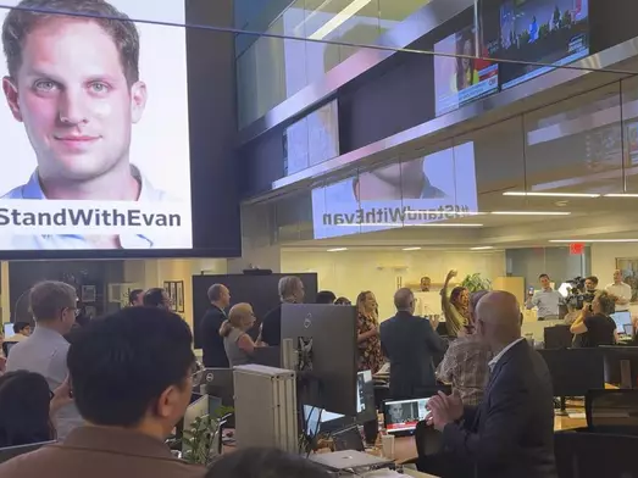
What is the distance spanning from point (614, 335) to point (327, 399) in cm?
567

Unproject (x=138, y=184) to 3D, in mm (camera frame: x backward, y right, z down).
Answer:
(-8459, -2073, -624)

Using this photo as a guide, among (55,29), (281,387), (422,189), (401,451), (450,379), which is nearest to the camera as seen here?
(281,387)

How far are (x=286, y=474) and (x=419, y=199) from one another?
5.93m

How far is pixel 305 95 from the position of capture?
7.74 meters

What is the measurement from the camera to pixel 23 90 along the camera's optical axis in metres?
7.85

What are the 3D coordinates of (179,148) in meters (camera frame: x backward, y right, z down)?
(-8.80, -1.66, -1.09)

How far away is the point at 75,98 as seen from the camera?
799 cm

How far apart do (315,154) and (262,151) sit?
1.78 meters

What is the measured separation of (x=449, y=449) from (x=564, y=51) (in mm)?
2635

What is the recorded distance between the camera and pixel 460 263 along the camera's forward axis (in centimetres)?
936

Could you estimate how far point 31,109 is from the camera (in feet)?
25.9

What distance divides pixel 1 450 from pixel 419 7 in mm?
4285

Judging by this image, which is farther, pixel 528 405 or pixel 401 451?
pixel 401 451

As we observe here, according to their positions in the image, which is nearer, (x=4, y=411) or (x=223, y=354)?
(x=4, y=411)

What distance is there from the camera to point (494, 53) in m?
4.93

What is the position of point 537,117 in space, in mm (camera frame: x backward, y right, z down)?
(-5331, 1599, -889)

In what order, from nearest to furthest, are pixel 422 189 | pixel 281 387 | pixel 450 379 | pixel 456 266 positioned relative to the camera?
pixel 281 387
pixel 450 379
pixel 422 189
pixel 456 266

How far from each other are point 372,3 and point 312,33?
0.58 meters

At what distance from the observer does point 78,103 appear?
803cm

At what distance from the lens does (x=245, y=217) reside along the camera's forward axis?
35.0 feet

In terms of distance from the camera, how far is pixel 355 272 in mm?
12177
